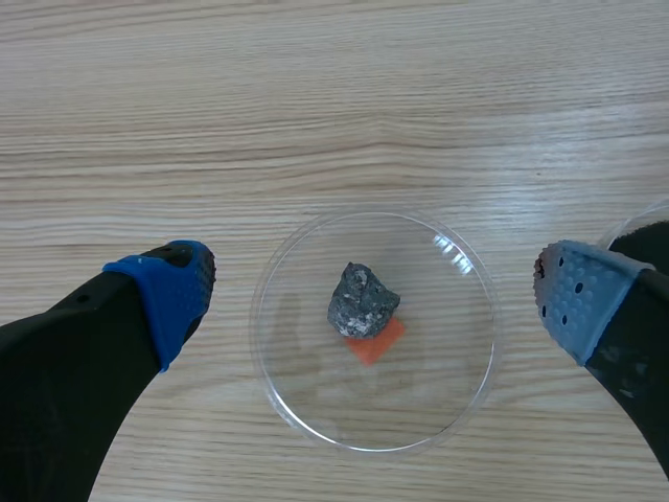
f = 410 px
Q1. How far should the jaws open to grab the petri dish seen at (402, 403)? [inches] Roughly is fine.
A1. roughly 4 inches

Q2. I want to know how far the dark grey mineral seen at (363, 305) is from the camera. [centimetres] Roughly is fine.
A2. Somewhere near 16 centimetres.

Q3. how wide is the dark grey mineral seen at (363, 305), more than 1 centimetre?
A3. yep

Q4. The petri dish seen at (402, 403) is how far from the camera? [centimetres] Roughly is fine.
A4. About 16 centimetres from the camera.

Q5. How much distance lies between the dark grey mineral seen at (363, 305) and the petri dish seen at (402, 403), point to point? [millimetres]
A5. It's about 40 millimetres.

